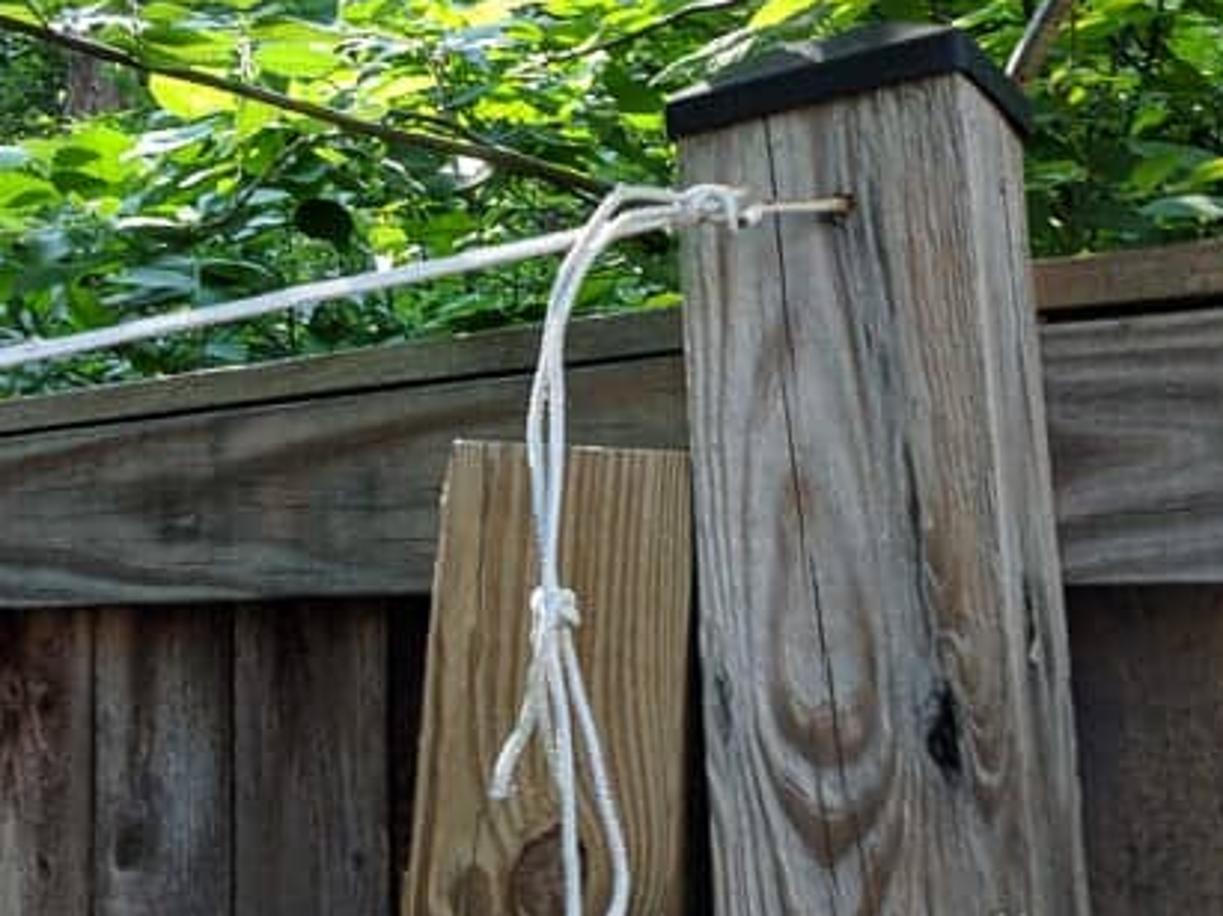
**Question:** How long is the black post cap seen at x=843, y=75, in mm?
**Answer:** Around 100 mm

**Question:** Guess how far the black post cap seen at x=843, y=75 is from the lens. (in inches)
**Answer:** Around 28.6 in

